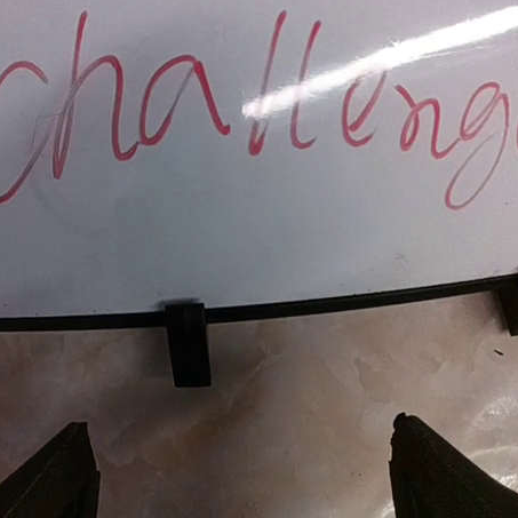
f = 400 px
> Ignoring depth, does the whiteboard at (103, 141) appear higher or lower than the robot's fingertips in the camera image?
higher
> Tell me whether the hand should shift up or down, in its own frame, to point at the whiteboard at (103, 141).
up
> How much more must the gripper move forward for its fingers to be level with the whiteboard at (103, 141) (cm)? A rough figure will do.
6cm
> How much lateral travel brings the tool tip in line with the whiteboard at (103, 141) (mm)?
left: 42mm
